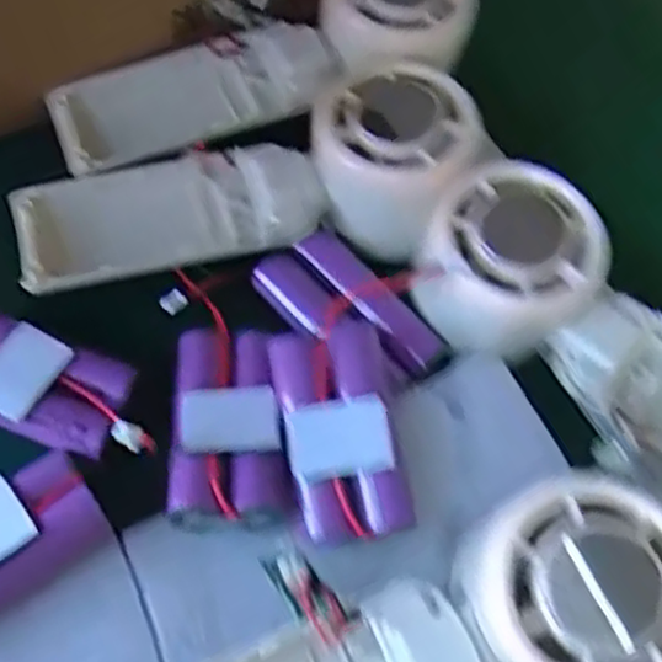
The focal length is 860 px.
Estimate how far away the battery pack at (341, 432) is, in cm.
27.1
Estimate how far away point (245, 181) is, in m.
0.29
